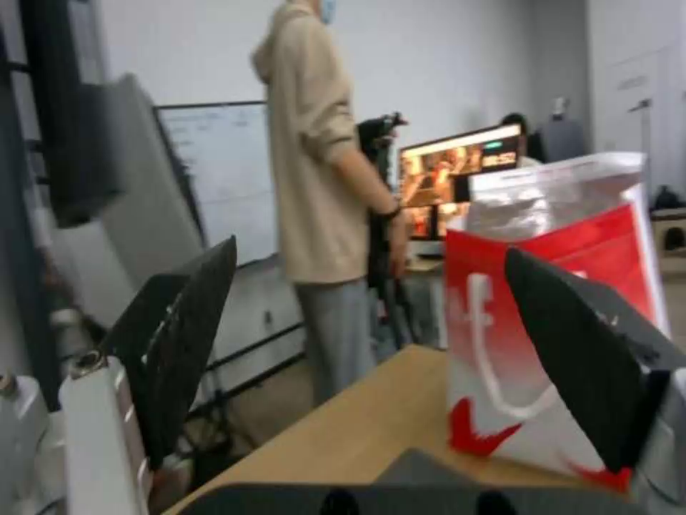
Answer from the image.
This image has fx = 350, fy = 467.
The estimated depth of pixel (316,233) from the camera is 1.11 m.
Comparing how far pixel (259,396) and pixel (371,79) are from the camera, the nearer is pixel (259,396).
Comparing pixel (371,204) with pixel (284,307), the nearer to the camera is pixel (371,204).
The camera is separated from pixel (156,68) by 2.43 m.
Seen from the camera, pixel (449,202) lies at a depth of 1.63 m.
